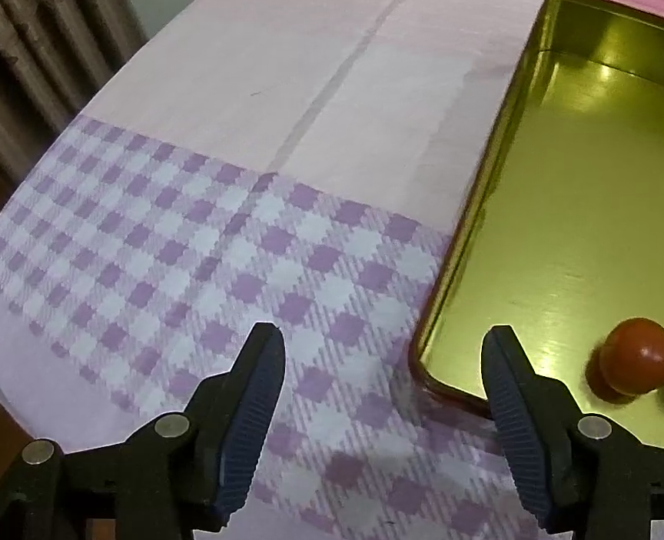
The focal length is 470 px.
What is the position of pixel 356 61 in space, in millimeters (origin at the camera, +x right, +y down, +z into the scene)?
(14, -131, 277)

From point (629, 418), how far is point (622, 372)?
2.7 cm

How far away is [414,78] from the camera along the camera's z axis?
26.2 centimetres

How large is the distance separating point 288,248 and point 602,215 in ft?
0.50

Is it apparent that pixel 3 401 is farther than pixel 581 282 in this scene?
Yes

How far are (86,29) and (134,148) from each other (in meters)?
0.73

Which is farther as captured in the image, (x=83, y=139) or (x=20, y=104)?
(x=20, y=104)

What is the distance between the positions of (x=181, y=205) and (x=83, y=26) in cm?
79.3

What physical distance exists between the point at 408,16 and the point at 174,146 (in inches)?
7.18

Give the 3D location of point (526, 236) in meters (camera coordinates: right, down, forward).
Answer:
(0.088, -0.014, 0.202)

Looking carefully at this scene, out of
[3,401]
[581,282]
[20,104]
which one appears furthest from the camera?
[20,104]

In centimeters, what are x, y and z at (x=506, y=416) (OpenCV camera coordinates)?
(3.6, 3.2, 9.3)

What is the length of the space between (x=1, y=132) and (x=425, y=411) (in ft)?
2.96

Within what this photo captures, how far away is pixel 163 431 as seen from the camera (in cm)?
8.1

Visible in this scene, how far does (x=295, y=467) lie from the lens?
17.6 centimetres

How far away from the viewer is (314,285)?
0.690 feet

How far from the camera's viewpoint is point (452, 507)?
15.9 centimetres

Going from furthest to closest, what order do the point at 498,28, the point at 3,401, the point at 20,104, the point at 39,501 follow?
1. the point at 20,104
2. the point at 498,28
3. the point at 3,401
4. the point at 39,501

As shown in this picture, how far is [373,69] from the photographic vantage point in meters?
0.27

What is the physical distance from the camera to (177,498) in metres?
0.07

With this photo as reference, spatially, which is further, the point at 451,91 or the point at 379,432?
the point at 451,91

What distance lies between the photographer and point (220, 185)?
0.25 m

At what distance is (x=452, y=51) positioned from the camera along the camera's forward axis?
26.9cm
